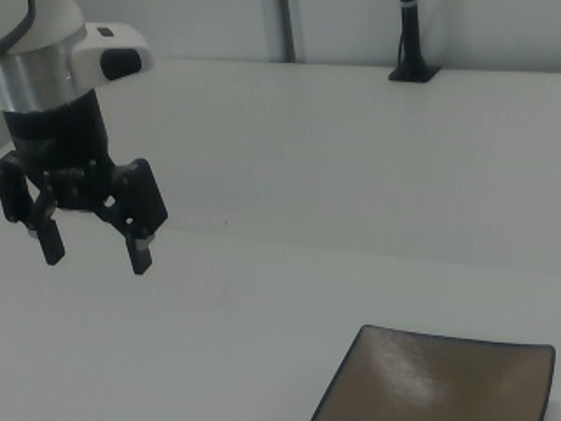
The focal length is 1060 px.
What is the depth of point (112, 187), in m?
0.901
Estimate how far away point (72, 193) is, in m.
0.879
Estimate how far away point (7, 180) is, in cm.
91.1
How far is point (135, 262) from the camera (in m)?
0.911
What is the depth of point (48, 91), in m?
0.807
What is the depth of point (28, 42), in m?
0.784
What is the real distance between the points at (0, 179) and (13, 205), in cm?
2.6
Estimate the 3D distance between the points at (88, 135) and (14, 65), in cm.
8.4
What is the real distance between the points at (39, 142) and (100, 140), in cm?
5.1
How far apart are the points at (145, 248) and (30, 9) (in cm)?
23.4
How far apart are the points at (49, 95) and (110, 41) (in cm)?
6.4
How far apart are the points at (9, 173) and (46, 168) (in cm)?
7.3
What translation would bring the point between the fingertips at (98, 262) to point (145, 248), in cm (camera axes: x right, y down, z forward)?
4.7, -1.1, -3.8
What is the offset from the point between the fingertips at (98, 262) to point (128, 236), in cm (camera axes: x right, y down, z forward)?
3.4, -2.1, -5.2
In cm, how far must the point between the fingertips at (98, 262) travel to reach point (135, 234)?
7.2
